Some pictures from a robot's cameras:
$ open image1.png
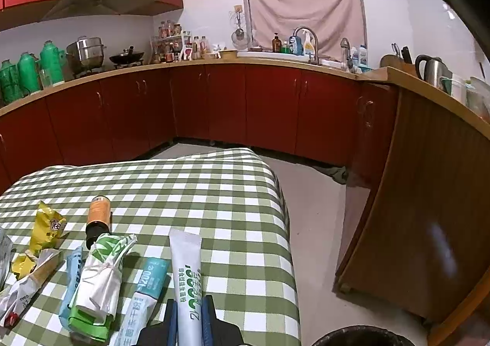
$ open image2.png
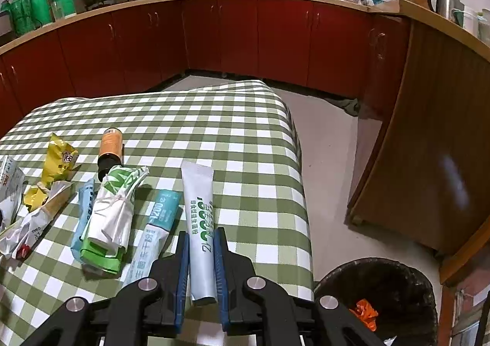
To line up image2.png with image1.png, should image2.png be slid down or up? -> Down.
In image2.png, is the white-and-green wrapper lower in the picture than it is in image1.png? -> No.
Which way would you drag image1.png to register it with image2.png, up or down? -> Up.
